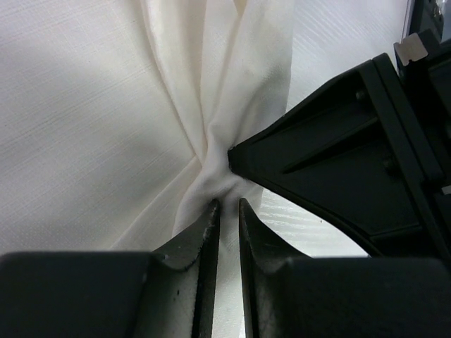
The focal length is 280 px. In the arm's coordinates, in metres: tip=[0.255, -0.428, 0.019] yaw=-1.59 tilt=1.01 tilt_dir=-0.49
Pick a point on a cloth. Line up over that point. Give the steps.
Cloth: at (129, 96)
Where the gripper would land: (214, 201)
Offset right in the picture ≈ -0.048 m
Offset up in the picture ≈ 0.052 m
Picture right, in the arm's axes = (cos(yaw), sin(yaw)) = (cos(-1.59), sin(-1.59)) = (-0.019, -1.000)
Picture up, in the arm's axes = (-sin(yaw), cos(yaw)) = (1.000, -0.019)
Move = offset right × picture right + offset up × picture up = -0.048 × (-0.019, -1.000) + 0.052 × (1.000, -0.019) = (0.053, 0.047) m
Target = tip + move = (0.255, -0.428) + (0.053, 0.047) = (0.308, -0.381) m
Distance to move = √(0.053² + 0.047²) = 0.071 m
Lined up to begin with (within 0.02 m)? 0.071 ≥ 0.02, so no
